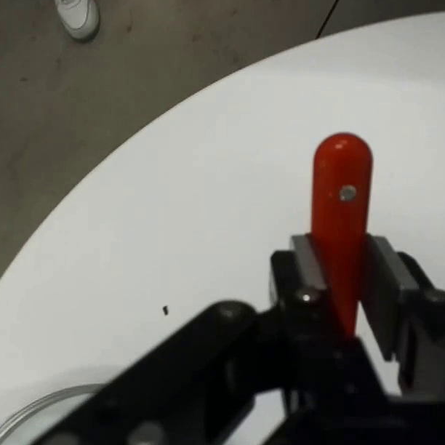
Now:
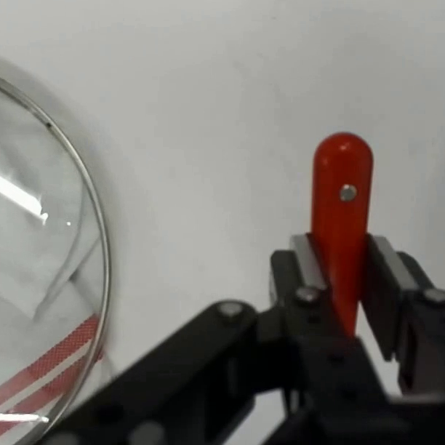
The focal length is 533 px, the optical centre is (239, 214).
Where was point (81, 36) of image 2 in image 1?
hidden
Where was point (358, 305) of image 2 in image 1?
on the gripper
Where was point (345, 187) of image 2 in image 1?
moved
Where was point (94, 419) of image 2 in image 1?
on the gripper
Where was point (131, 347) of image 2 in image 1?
out of view
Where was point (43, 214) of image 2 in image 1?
out of view
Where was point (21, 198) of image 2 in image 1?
out of view
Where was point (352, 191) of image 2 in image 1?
moved
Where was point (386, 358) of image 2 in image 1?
on the gripper
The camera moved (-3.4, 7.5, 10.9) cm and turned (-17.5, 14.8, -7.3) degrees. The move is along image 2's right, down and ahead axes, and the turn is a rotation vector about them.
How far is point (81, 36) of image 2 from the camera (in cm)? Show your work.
Match in image 1: hidden, so can't triangulate
Estimated depth ≈ 29.9 cm
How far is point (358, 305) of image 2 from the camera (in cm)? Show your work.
Match in image 1: it moves with the camera, so can't triangulate
Estimated depth ≈ 16.6 cm
